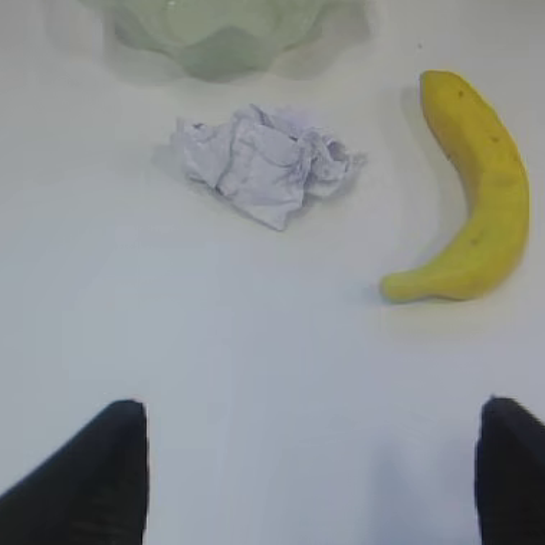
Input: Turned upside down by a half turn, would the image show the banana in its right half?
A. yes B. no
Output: B. no
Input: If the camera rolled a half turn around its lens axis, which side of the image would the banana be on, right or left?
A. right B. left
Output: B. left
